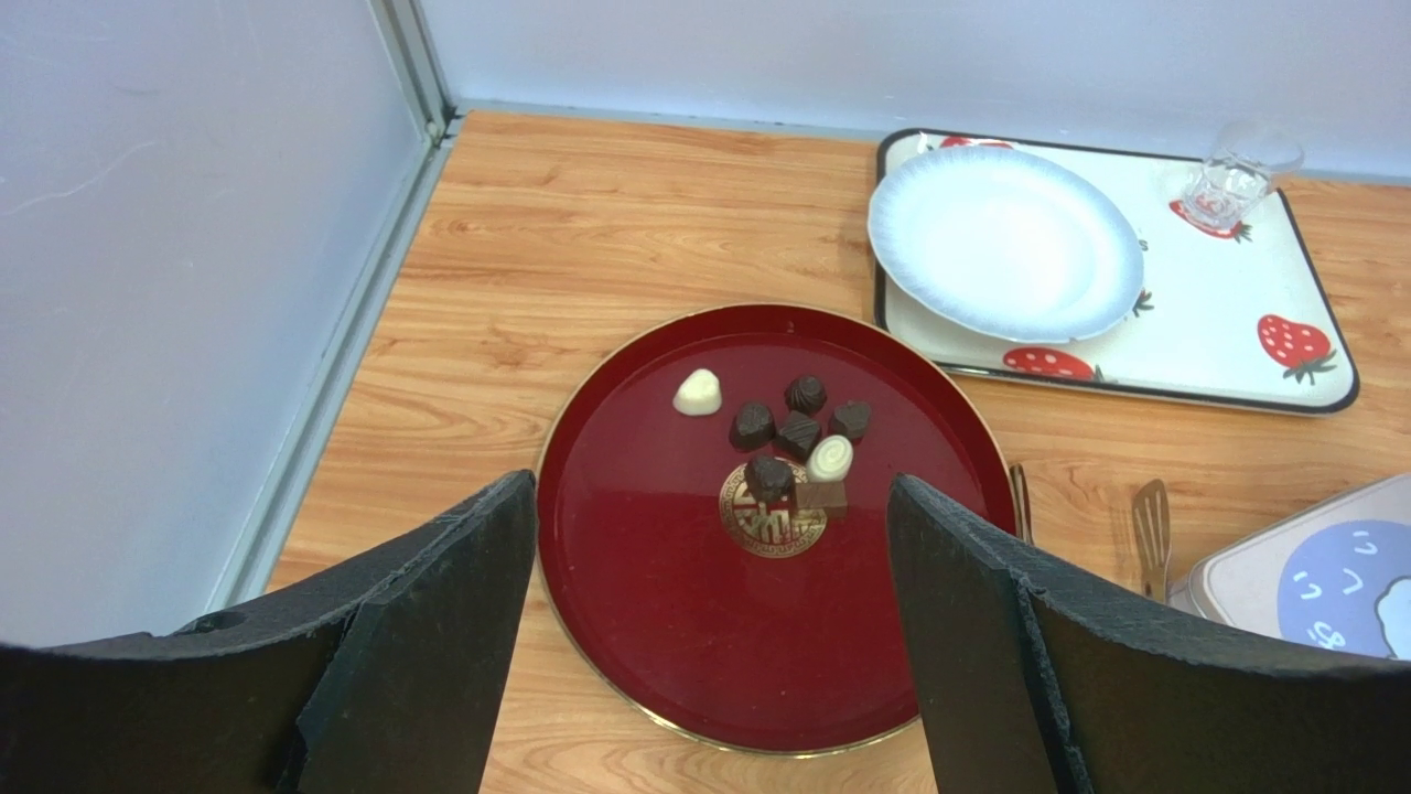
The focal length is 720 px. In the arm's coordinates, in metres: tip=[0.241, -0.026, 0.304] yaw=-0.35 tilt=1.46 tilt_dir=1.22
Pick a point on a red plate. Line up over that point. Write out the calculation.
Red plate: at (742, 637)
Where the gripper would land: (702, 726)
Error right in the image ≈ 0.023 m
Error up in the image ≈ 0.052 m
Image right, in the arm's axes = (cos(yaw), sin(yaw)) = (cos(-0.35), sin(-0.35)) = (0.939, -0.343)
Image up, in the arm's axes = (-sin(yaw), cos(yaw)) = (0.343, 0.939)
Move = error right × image right + error up × image up = 0.023 × (0.939, -0.343) + 0.052 × (0.343, 0.939) = (0.039, 0.041) m
New position = tip + move = (0.241, -0.026) + (0.039, 0.041) = (0.280, 0.015) m
Distance to move = √(0.039² + 0.041²) = 0.057 m
Lined up before the move (within 0.02 m)? 0.057 ≥ 0.02, so no
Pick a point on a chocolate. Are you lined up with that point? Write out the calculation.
Chocolate: at (752, 431)
Where the gripper would land: (702, 726)
Error right in the image ≈ 0.029 m
Error up in the image ≈ 0.182 m
Image right, in the arm's axes = (cos(yaw), sin(yaw)) = (cos(-0.35), sin(-0.35)) = (0.939, -0.343)
Image up, in the arm's axes = (-sin(yaw), cos(yaw)) = (0.343, 0.939)
Move = error right × image right + error up × image up = 0.029 × (0.939, -0.343) + 0.182 × (0.343, 0.939) = (0.090, 0.161) m
New position = tip + move = (0.241, -0.026) + (0.090, 0.161) = (0.331, 0.135) m
Distance to move = √(0.090² + 0.161²) = 0.184 m
Lined up (within 0.02 m)? 0.184 ≥ 0.02, so no
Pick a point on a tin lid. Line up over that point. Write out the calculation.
Tin lid: at (1305, 586)
Where the gripper would land: (702, 726)
Error right in the image ≈ 0.328 m
Error up in the image ≈ 0.067 m
Image right, in the arm's axes = (cos(yaw), sin(yaw)) = (cos(-0.35), sin(-0.35)) = (0.939, -0.343)
Image up, in the arm's axes = (-sin(yaw), cos(yaw)) = (0.343, 0.939)
Move = error right × image right + error up × image up = 0.328 × (0.939, -0.343) + 0.067 × (0.343, 0.939) = (0.331, -0.050) m
New position = tip + move = (0.241, -0.026) + (0.331, -0.050) = (0.572, -0.076) m
Distance to move = √(0.331² + (-0.050)²) = 0.335 m
Lined up before the move (within 0.02 m)? 0.335 ≥ 0.02, so no
